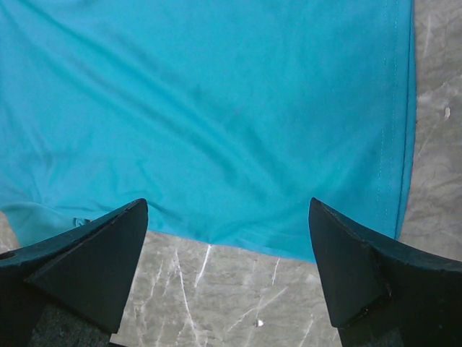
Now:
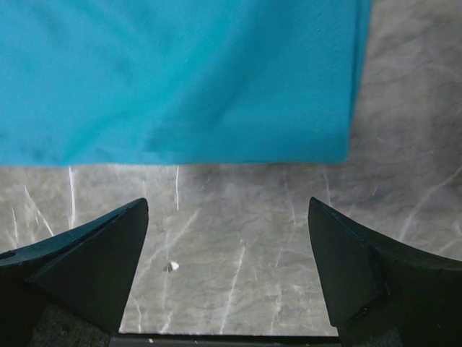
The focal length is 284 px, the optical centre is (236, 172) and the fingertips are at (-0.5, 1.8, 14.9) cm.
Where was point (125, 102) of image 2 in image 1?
[259, 217]
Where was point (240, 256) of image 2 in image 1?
[308, 326]
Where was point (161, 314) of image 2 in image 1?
out of view
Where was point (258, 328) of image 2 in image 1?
out of view
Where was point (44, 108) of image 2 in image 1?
[210, 209]
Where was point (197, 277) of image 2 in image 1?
[274, 335]
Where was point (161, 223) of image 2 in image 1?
[259, 291]
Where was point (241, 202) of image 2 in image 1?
[316, 288]
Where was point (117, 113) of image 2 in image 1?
[253, 222]
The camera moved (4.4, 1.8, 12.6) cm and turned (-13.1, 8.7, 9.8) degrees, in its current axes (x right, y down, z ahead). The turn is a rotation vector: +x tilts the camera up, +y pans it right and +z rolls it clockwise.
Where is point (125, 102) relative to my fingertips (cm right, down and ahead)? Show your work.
Match in image 1: (259, 217)
Lens distortion: small
Corrected for the turn = (259, 217) rotated by (13.1, -8.7, -9.8) degrees = (218, 151)
Disparity in x = 218 - 125 = 93 px
Pixels from centre = 218 - 236 = -18 px
Depth = (focal length × move right - pixels from centre × move ahead) / disparity = (284 × 4.4 - (-18) × 12.6) / 93 = (1249.6 - (-226.8)) / 93 = 1476.4 / 93 = 15.9 cm
Right of the camera = (x - centre x) × depth / focal length = (125 - 236) × 15.9 / 284 = -6.2 cm
Down from the camera = (y - centre y) × depth / focal length = (102 - 172) × 15.9 / 284 = -3.9 cm
Offset = (right, down, depth) - fingertips = (-6.2, -3.9, 15.9) - (-0.5, 1.8, 14.9) = (-5.7, -5.7, 1.0) cm
Between the fingers? no
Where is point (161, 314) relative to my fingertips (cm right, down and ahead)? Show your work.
Match in image 1: out of view, so can't triangulate
Depth by eye ≈ 23.3 cm
Right of the camera ≈ -6.3 cm
Down from the camera ≈ 11.8 cm
Offset = (right, down, depth) - fingertips = (-6.3, 11.8, 23.3) - (-0.5, 1.8, 14.9) = (-5.8, 10.0, 8.4) cm
Between the fingers? no
